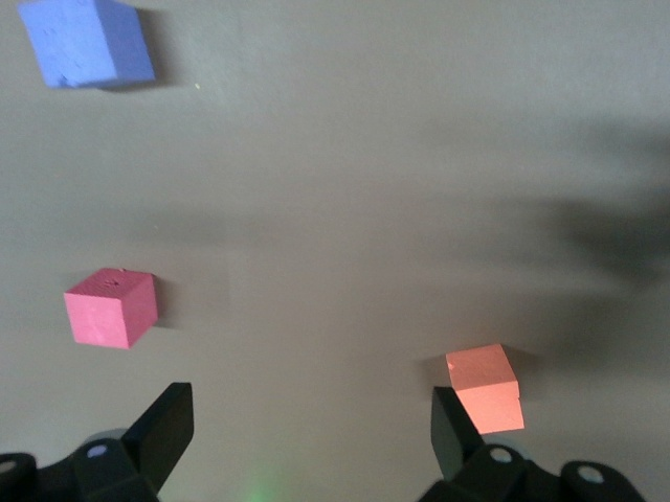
What's the lateral misalignment of the pinkish-red cube @ (110, 309) relative to the jaws (millimetres)?
=> Just about 215 millimeters to the left.
How far back from the lens is the pinkish-red cube @ (110, 309) (millimetres)?
=> Approximately 398 millimeters.
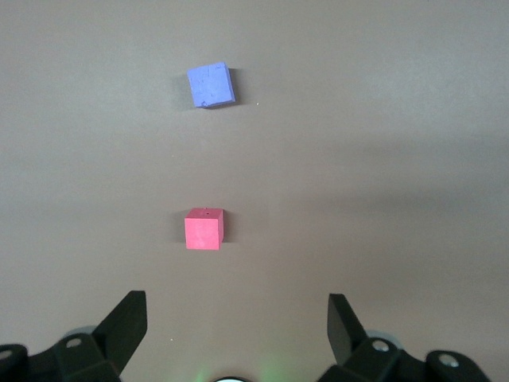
What's the lateral misalignment of the purple cube @ (211, 85) relative to the jaws (millimetres)?
=> Just about 63 millimeters to the left.
How far back from the lens is the pinkish-red cube @ (204, 230) (millimetres)?
=> Approximately 548 millimeters.
